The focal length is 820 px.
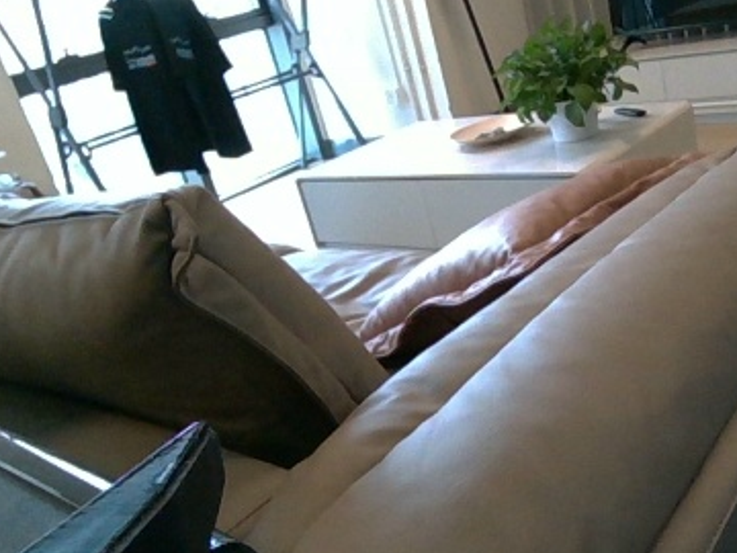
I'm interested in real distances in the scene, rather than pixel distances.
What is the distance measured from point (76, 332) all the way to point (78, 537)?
67.7cm

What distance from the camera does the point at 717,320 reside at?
0.635m

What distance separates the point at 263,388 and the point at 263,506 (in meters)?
0.140

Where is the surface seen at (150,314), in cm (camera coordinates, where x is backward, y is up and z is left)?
(-66.9, -3.0, 17.0)

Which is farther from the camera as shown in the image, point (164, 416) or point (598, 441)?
point (164, 416)

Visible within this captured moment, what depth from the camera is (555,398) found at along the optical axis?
547mm

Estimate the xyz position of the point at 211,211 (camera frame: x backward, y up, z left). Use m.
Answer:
(-0.678, 0.051, 0.124)

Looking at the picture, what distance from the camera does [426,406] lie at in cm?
62.9

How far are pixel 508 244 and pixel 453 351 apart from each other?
1.251ft

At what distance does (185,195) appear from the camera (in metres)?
0.655

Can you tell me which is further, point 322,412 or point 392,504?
point 322,412

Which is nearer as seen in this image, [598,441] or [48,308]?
[598,441]

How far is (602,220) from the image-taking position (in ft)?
3.419

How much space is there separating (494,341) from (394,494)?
0.241 metres

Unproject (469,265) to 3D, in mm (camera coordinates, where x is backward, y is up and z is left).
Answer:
(-1125, 15, -141)

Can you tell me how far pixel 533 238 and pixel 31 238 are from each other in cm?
57.9

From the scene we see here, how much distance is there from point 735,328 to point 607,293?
109 millimetres

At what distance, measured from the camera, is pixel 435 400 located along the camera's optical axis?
0.634 meters

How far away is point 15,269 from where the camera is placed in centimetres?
78.6

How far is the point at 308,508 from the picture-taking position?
0.540m

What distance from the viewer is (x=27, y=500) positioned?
0.366 meters
